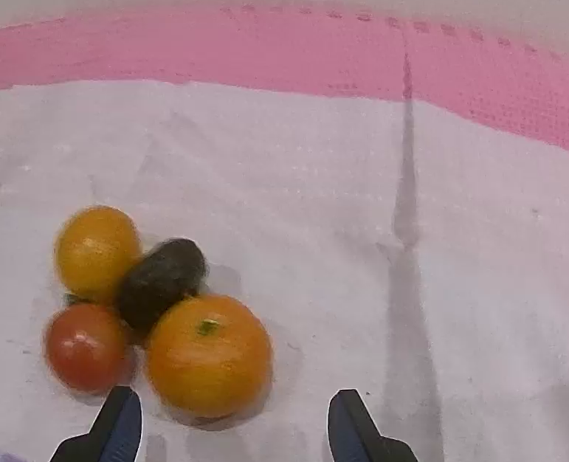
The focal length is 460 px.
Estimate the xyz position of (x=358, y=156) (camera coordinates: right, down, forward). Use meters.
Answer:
(0.039, -0.040, 0.238)

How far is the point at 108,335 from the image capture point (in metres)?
0.140

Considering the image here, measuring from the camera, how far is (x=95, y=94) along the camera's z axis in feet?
0.955

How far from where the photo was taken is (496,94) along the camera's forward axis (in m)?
0.295

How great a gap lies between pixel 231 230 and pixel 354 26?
25.1cm

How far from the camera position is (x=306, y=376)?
0.509ft

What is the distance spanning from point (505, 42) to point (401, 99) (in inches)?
6.83

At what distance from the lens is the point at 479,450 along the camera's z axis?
0.437 ft

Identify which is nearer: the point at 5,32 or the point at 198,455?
the point at 198,455

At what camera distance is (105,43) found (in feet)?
1.162

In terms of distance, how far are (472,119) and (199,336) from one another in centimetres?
22.7

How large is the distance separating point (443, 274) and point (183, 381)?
0.115 m

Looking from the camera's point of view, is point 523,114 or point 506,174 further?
point 523,114

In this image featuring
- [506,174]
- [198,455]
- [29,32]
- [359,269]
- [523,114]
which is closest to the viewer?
[198,455]

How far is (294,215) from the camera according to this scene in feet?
0.683

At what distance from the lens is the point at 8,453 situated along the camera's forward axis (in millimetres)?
127

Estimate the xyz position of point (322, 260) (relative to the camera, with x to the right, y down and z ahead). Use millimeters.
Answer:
(16, 12, 190)

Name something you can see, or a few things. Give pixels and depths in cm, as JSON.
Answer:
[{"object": "dark fruit", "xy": [161, 280], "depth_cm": 14.8}, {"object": "red tomato", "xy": [87, 346], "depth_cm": 13.5}, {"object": "pink mat", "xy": [452, 77], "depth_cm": 30.4}]
